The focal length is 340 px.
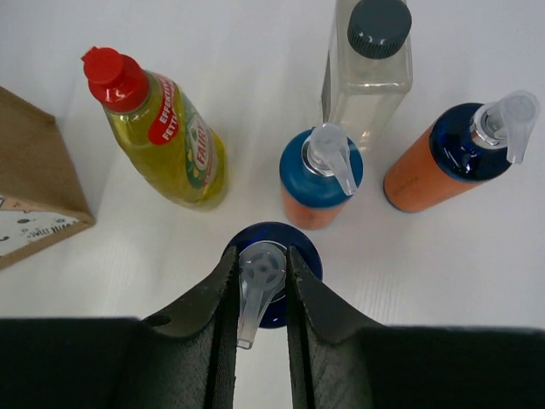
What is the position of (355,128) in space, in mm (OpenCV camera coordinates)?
(63, -58, 260)

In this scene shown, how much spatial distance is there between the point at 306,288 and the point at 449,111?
19.2cm

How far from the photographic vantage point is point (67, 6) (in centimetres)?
42.1

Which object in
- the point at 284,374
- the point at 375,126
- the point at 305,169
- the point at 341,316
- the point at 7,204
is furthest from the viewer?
the point at 284,374

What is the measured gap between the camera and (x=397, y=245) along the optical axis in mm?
346

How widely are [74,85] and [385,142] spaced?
363 mm

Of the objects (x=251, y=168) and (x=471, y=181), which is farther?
(x=251, y=168)

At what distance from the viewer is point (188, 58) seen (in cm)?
39.8

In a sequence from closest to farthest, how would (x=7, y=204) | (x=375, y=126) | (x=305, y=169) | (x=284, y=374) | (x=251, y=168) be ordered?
(x=305, y=169) < (x=375, y=126) < (x=7, y=204) < (x=284, y=374) < (x=251, y=168)

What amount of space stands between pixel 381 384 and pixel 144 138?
20.6 cm

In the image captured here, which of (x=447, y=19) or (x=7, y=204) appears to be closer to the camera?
(x=7, y=204)

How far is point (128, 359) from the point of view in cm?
3.4

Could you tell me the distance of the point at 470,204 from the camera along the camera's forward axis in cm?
35.0

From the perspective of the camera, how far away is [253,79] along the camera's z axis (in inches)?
15.31

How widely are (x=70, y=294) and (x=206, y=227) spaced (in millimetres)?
158

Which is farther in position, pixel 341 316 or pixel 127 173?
pixel 127 173

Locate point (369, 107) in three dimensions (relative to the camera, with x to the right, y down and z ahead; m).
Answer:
(0.064, -0.064, 0.227)

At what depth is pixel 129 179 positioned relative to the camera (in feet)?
1.23

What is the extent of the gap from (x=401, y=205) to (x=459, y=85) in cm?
16.1

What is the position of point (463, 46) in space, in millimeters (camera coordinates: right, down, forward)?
(216, -178, 384)

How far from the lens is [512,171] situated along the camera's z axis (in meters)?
0.35

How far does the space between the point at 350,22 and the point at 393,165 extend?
0.16 meters

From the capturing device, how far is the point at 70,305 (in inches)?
13.84
